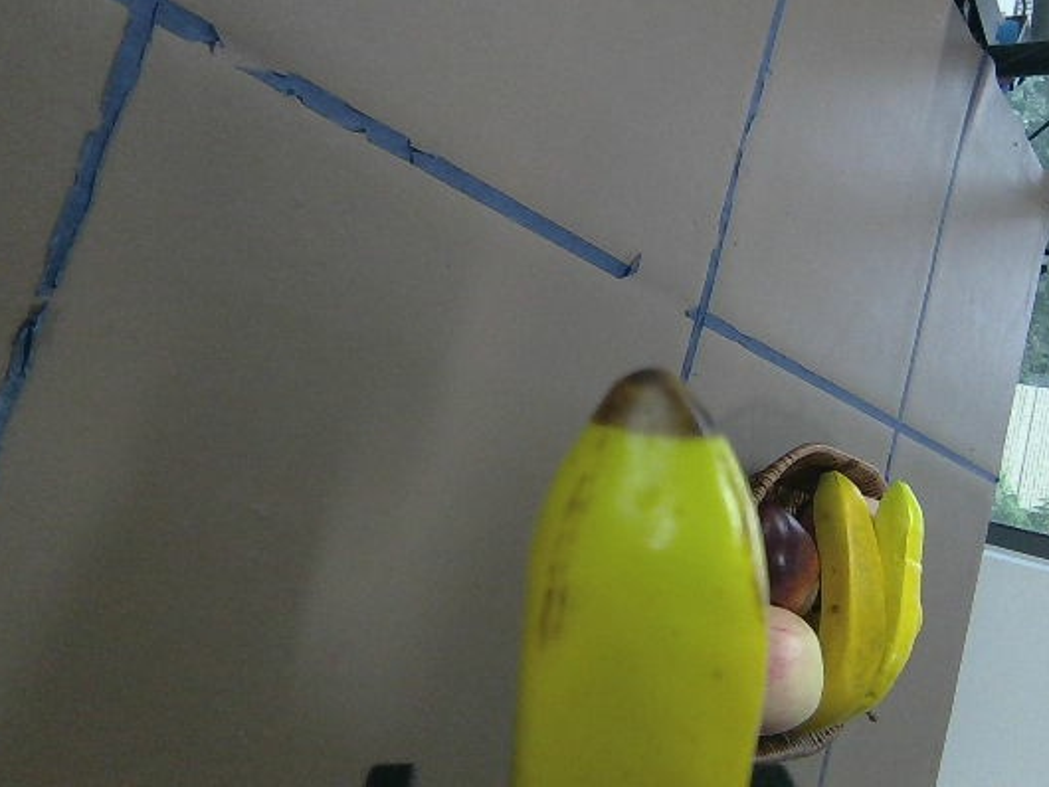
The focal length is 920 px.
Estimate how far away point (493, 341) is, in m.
0.46
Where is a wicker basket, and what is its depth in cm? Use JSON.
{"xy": [800, 469], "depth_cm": 67.7}
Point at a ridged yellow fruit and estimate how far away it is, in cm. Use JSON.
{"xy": [854, 594], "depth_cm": 62.3}
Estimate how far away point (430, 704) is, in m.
0.45
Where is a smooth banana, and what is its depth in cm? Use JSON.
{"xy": [901, 524], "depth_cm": 65.3}
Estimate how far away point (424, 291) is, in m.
0.42
